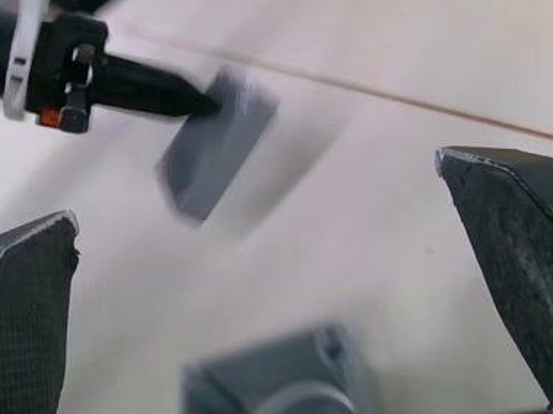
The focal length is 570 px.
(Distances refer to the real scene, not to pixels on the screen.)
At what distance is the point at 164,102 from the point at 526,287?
0.249m

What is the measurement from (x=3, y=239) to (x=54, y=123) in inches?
9.24

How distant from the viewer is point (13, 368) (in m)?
0.072

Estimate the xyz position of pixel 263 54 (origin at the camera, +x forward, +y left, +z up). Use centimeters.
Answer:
(42.5, 1.0, 11.5)

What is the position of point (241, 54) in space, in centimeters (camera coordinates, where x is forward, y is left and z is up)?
(43.5, 2.7, 11.8)

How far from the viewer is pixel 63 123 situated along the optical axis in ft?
0.967

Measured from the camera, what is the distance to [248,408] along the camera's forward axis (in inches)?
8.99

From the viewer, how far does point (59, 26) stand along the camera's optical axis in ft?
0.923

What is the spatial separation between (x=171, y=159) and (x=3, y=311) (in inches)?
9.74

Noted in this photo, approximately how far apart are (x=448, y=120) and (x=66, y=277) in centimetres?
26.4

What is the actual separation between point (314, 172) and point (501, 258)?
23.6 centimetres

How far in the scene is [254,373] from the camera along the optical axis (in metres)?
0.229

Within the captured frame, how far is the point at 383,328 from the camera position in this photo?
24.3 cm

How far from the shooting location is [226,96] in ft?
1.009

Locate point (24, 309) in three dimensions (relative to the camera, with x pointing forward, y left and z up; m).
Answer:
(0.078, 0.035, -0.015)

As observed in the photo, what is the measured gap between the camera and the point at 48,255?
0.091 metres

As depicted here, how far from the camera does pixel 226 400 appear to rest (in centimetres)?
22.9
